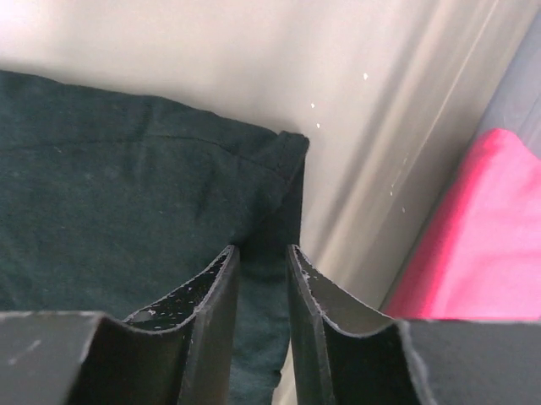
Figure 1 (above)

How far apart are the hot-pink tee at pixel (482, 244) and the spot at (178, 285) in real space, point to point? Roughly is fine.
14 cm
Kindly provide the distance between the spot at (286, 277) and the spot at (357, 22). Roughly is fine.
11 cm
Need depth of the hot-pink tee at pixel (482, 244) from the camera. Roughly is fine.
15 cm
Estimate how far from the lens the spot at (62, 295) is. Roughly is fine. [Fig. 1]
13 cm
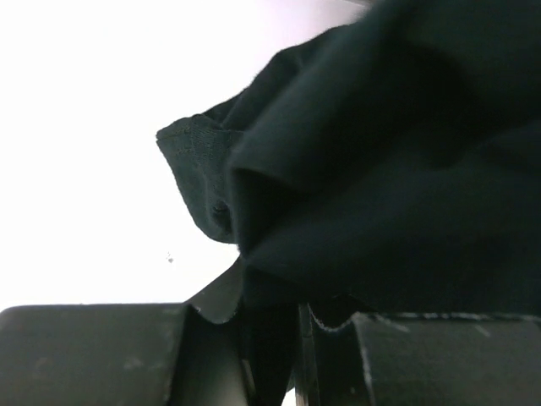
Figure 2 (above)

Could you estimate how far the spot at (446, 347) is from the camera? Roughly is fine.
3 cm
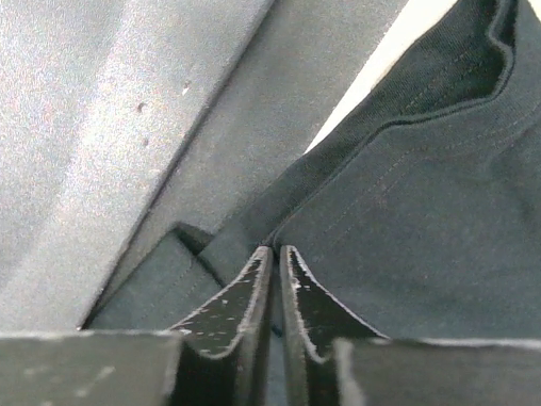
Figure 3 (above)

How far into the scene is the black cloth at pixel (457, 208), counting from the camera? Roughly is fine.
16 cm
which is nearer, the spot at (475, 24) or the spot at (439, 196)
the spot at (475, 24)
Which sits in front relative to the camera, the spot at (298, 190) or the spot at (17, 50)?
the spot at (17, 50)
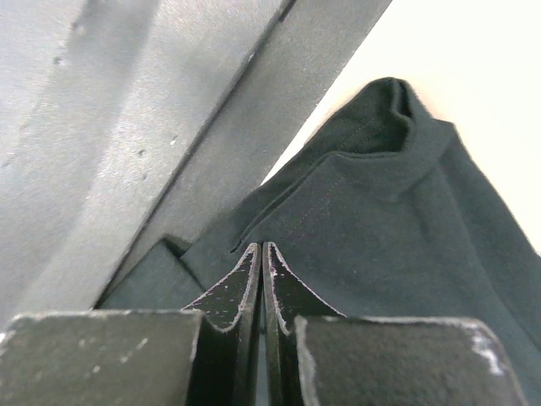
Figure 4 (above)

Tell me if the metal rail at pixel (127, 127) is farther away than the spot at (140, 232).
no
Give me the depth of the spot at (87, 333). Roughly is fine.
3 cm
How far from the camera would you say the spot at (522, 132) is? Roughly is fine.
17 cm
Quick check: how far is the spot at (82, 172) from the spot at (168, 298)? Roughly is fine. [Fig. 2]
11 cm
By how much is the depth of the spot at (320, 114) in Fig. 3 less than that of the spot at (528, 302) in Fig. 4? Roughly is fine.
5 cm
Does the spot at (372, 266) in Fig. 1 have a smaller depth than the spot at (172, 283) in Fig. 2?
yes
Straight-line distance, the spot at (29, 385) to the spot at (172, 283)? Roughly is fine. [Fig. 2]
23 cm
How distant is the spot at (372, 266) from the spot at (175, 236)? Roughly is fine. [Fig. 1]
10 cm
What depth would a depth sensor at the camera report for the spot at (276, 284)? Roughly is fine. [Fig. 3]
14 cm
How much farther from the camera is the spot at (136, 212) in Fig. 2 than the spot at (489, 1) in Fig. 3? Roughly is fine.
10 cm
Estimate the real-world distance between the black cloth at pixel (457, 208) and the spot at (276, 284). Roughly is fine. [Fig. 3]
8 cm
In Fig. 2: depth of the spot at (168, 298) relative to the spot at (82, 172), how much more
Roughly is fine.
5 cm
